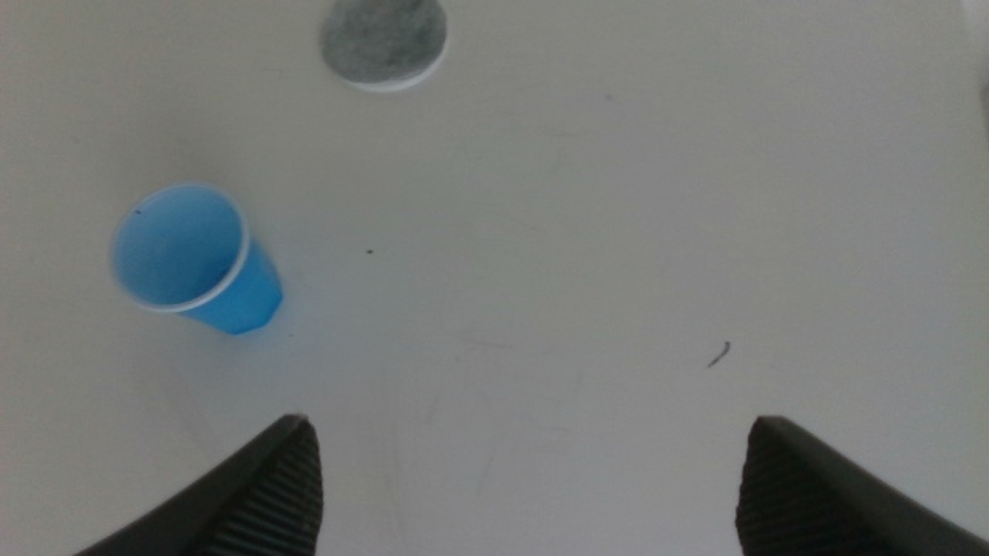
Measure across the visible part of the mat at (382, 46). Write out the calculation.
Actual span ~ 8.9 cm
Edge pixels: (320, 46), (447, 46)
Apparent span = 447 - 320 = 127 px
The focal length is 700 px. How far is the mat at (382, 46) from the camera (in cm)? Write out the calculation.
Depth = focal length * actual span / apparent span = 700 * 8.9 / 127 = 49.1 cm
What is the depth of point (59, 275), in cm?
44.2
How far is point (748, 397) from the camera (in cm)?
36.9
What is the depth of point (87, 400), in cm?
40.7
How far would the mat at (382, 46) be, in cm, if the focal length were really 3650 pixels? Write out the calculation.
Depth = focal length * actual span / apparent span = 3650 * 8.9 / 127 = 255.8 cm
